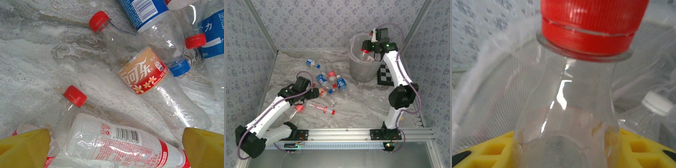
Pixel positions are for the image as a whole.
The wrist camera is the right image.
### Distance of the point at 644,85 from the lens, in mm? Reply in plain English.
Along the camera's viewing axis, the point at 644,85 is 187 millimeters out.

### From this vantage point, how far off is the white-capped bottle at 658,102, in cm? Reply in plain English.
The camera is separated from the white-capped bottle at 658,102 by 16.9 centimeters.

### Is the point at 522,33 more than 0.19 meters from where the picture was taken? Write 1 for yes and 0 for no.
0

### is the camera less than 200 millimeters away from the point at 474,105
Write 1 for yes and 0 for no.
1

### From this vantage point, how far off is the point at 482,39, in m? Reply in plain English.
The point at 482,39 has a depth from the camera of 0.445 meters.

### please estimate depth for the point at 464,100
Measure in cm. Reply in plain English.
The distance between the lens and the point at 464,100 is 12.0 centimeters.

